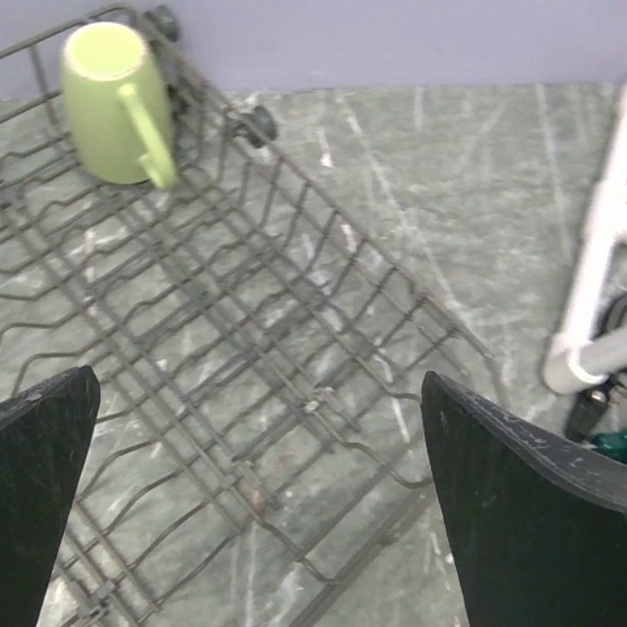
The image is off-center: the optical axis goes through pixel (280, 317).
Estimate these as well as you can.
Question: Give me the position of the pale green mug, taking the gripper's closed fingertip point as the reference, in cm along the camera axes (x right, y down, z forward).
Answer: -11.0, -17.9, 24.2

